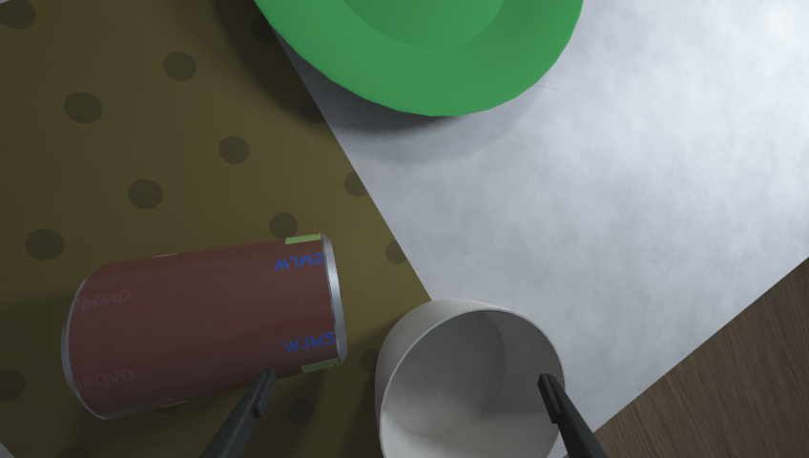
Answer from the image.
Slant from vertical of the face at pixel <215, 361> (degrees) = 74
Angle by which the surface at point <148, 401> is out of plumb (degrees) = 50
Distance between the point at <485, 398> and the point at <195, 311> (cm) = 21.5
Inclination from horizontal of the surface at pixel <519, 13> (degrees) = 17
